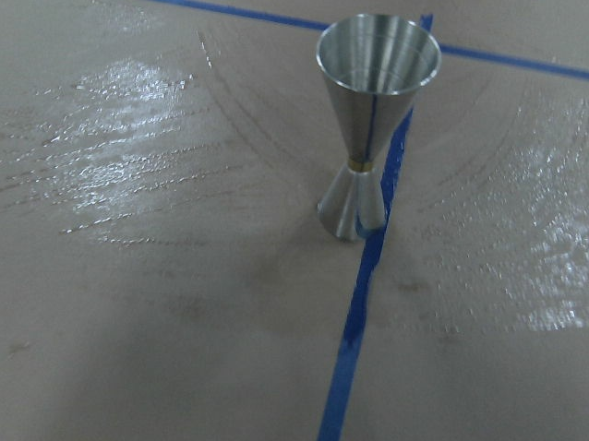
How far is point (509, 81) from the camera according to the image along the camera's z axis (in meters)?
0.321

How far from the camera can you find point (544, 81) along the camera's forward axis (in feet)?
1.053

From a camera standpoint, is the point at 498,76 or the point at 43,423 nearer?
the point at 43,423

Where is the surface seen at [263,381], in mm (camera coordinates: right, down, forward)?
(-15, 80, 212)

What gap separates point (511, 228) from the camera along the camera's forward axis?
25.6 cm

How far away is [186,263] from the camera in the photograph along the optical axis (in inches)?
9.70

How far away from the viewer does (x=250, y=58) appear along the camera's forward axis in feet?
1.110

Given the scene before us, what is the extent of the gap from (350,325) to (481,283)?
0.078 metres

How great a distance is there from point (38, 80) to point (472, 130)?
325mm

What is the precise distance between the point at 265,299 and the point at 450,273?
0.105m

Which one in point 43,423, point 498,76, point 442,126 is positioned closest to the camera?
point 43,423

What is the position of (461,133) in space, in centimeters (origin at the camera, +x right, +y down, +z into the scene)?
(11.5, -6.0, 29.5)

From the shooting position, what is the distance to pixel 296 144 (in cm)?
29.2

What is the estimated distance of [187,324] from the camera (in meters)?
0.228

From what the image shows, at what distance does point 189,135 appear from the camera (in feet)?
0.976

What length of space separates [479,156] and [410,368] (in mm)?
151

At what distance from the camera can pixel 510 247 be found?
0.818ft

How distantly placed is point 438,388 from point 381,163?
5.56 inches

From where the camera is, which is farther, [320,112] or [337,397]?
[320,112]

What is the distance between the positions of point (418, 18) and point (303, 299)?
26.7 cm

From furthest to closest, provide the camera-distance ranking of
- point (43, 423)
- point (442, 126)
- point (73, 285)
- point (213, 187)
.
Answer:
point (442, 126)
point (213, 187)
point (73, 285)
point (43, 423)

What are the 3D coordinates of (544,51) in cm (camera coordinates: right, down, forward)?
(19.7, -13.4, 33.8)

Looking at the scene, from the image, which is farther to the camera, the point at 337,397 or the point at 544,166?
the point at 544,166
